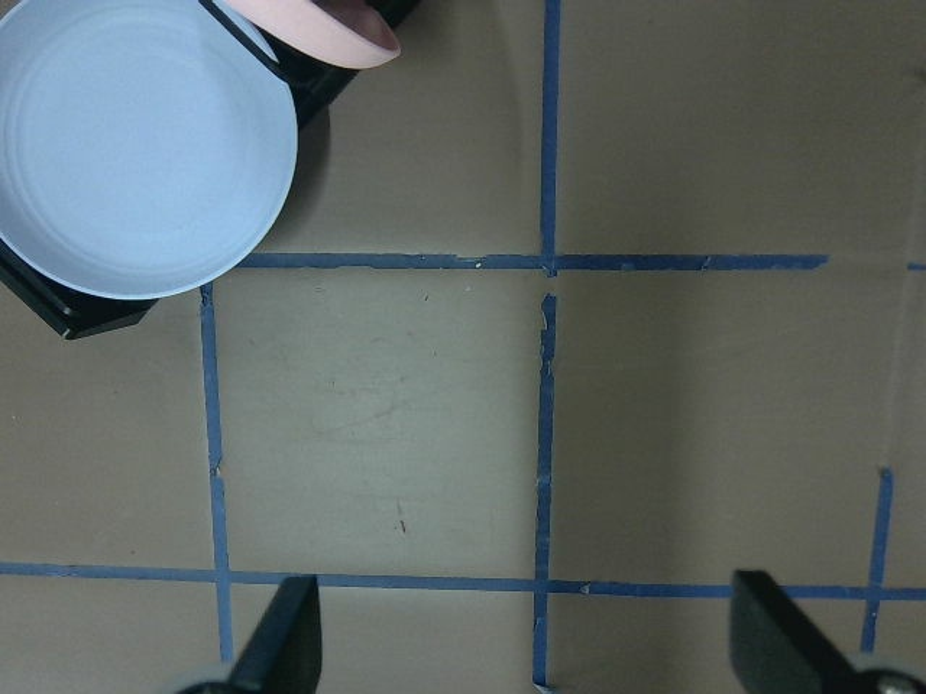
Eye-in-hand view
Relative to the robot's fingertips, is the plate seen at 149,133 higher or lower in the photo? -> higher
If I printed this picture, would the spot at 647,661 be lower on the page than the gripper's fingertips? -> yes
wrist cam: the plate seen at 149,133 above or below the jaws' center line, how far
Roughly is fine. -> 17 centimeters up
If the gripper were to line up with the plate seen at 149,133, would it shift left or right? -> left
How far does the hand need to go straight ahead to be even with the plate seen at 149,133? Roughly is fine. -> roughly 30 centimeters
